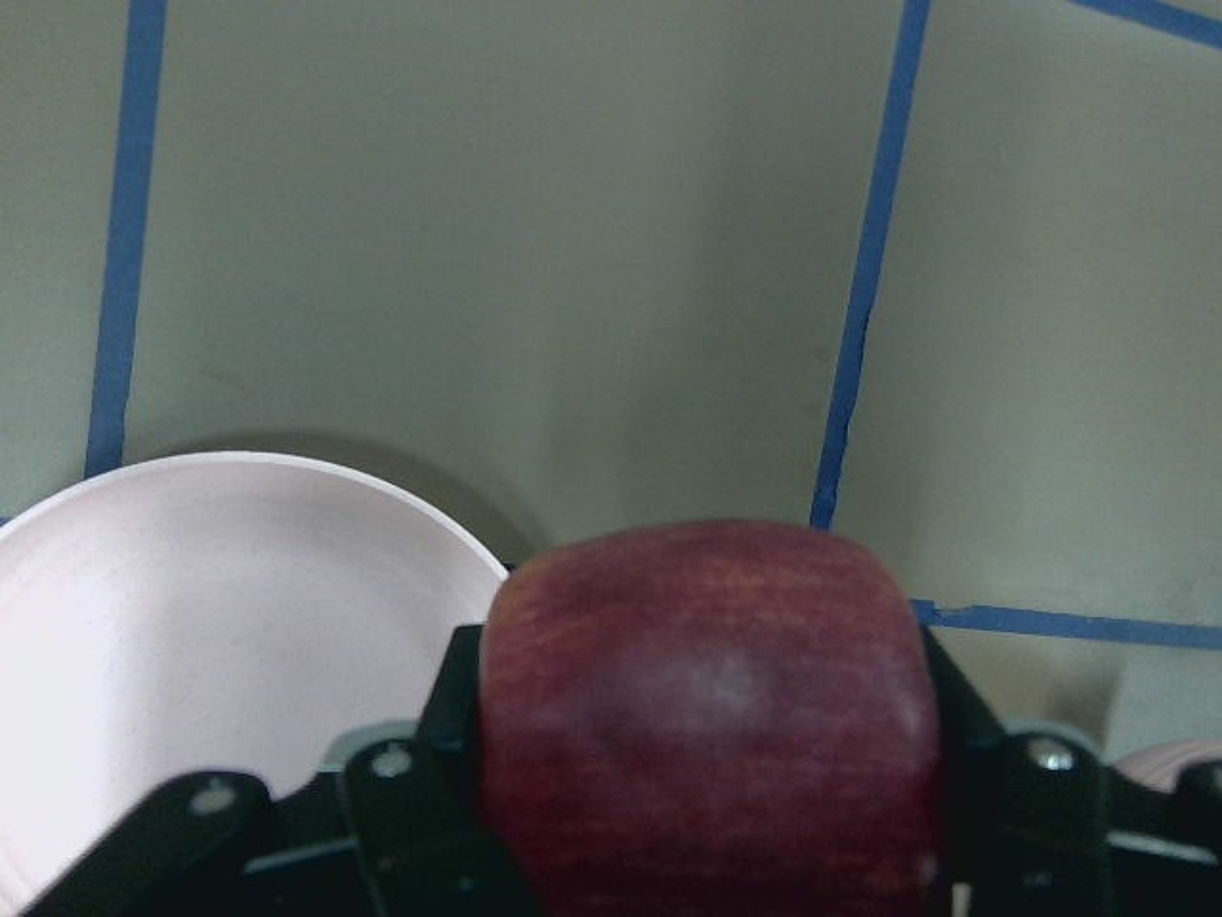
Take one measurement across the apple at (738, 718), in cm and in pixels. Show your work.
Actual size: about 6.2 cm
Endpoints: (482, 718), (936, 718)
Size in the image = 936 - 482 = 454 px
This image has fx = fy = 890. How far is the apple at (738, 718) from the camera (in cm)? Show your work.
Depth = focal length * actual size / size in the image = 890 * 6.2 / 454 = 12.2 cm
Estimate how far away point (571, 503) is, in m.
0.307
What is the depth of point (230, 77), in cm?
26.6
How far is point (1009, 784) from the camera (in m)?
0.105
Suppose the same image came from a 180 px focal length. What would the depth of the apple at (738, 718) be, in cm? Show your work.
Depth = focal length * actual size / size in the image = 180 * 6.2 / 454 = 2.5 cm
